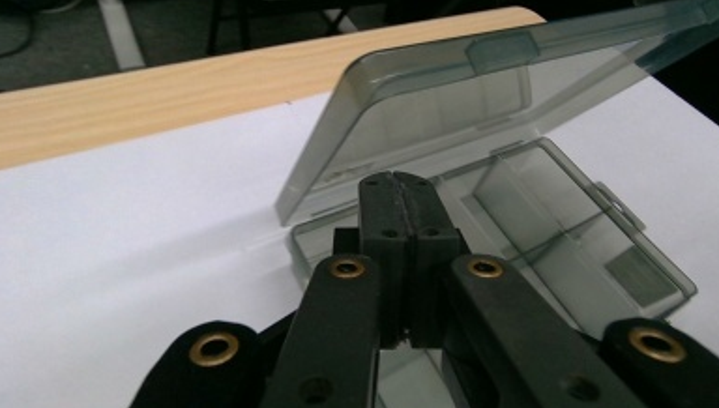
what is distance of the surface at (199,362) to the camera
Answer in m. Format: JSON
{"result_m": 0.058}
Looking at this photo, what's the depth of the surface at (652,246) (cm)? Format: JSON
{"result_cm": 24.3}
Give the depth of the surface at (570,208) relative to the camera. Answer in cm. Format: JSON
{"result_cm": 27.5}
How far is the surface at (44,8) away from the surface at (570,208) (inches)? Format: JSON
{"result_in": 67.0}
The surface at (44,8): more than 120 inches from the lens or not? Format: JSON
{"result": false}
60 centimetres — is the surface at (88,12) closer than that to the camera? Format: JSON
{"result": false}
